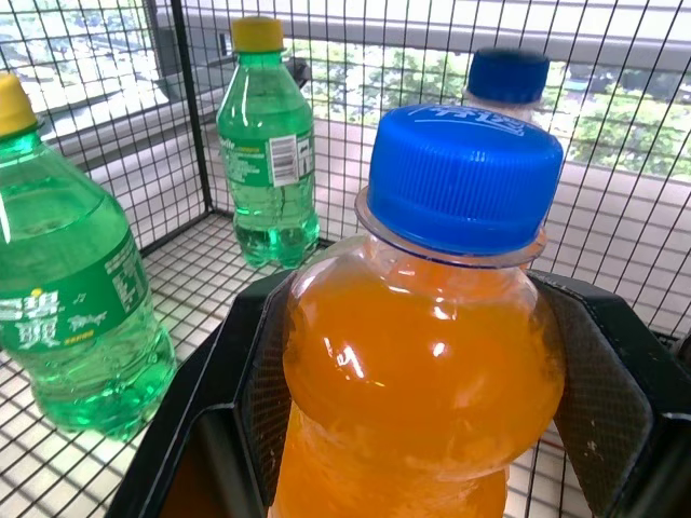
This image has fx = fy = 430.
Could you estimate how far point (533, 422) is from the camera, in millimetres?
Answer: Around 72 millimetres.
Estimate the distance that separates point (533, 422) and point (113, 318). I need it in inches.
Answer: Around 6.9 inches.
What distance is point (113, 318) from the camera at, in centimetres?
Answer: Around 18.6 centimetres.
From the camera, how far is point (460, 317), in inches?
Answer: Around 2.8 inches.
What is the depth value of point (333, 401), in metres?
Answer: Around 0.072 metres.
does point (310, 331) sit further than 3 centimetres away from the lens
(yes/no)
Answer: Yes.
